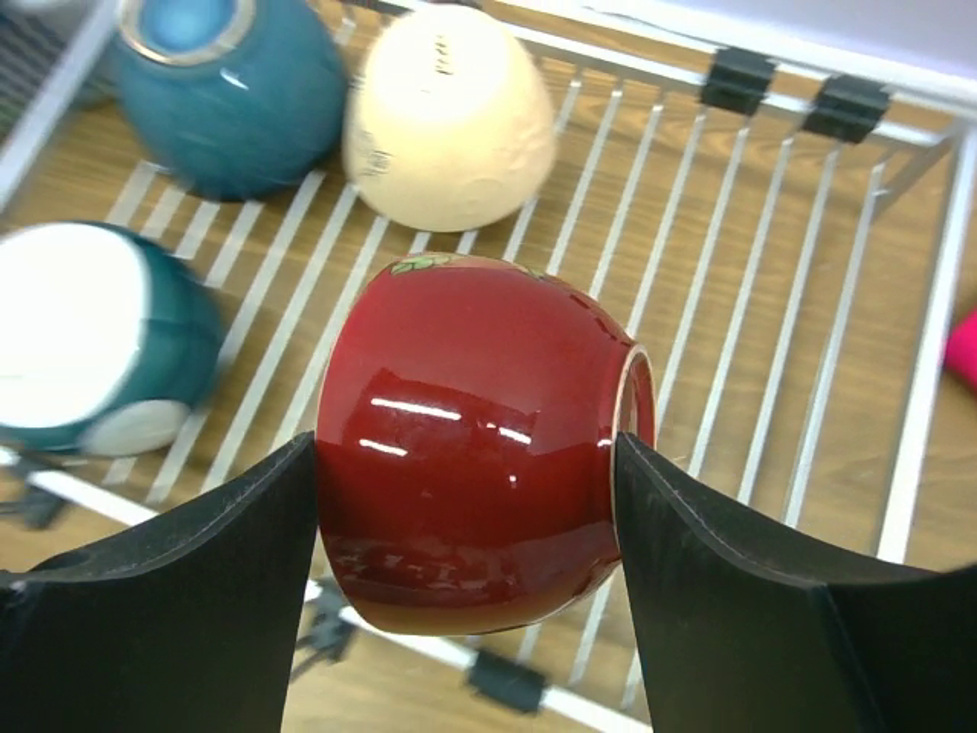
[request] will need to grip the dark red bowl, how wide is it
(Unit: cm) Return JSON.
[reply] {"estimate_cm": 6.8}
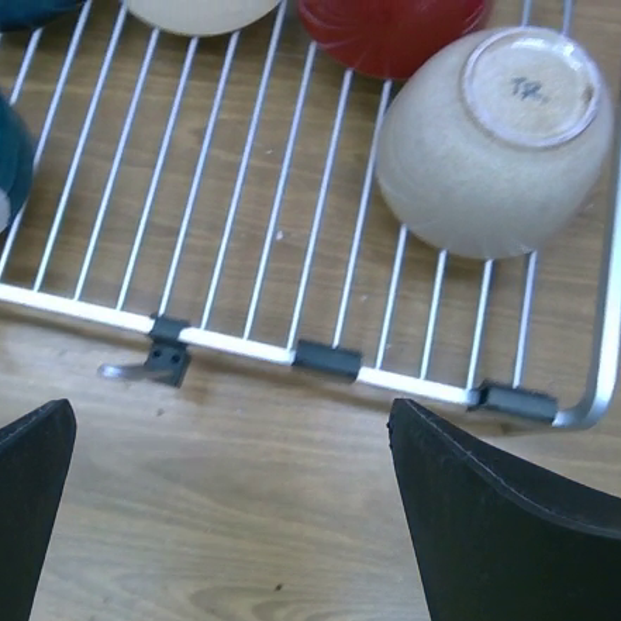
[request] will need to grip the speckled beige bowl at <496, 134>, how wide is it
(Unit: cm) Return JSON.
[reply] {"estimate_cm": 10.2}
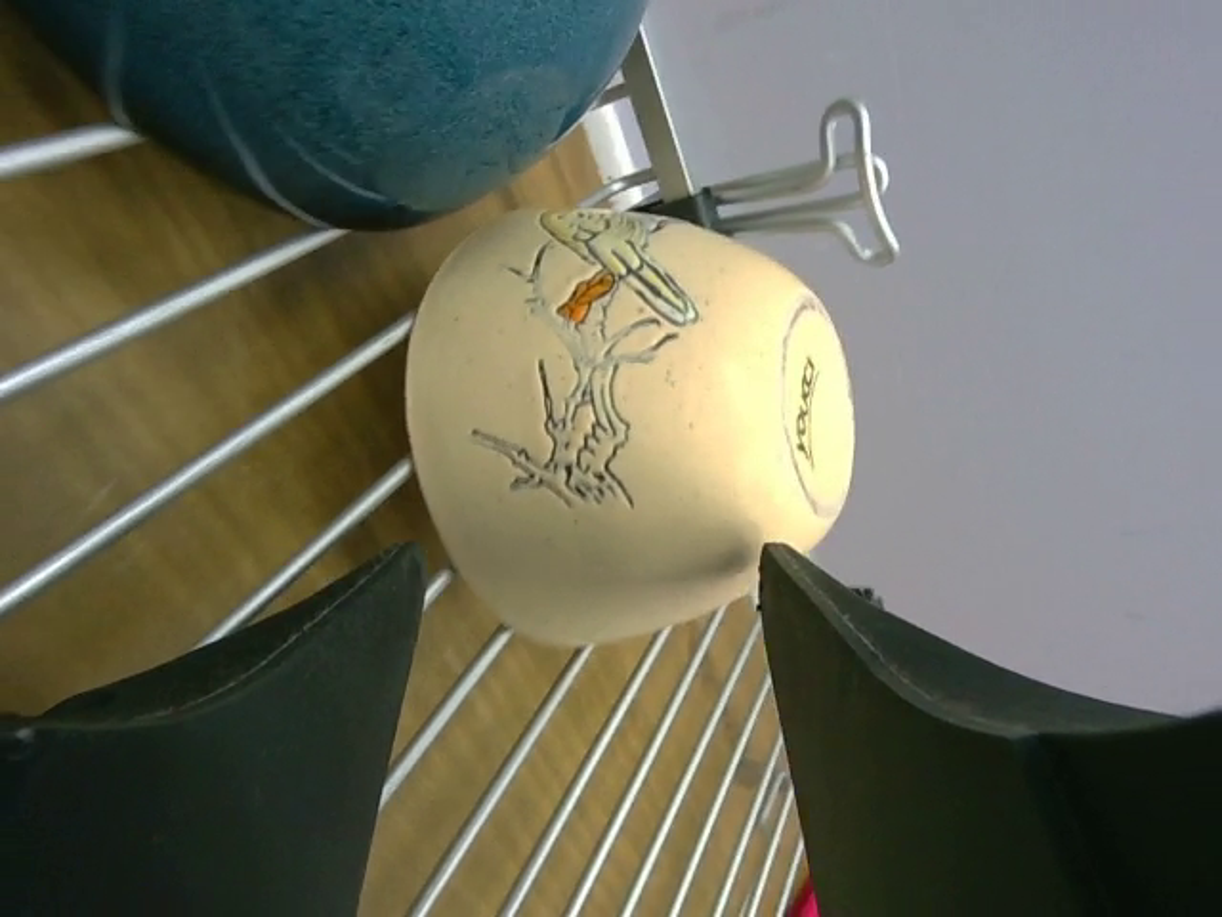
[request] will need to grip the beige bowl at <631, 400>, how wide is it
(Unit: cm) Return JSON.
[reply] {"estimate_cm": 9.0}
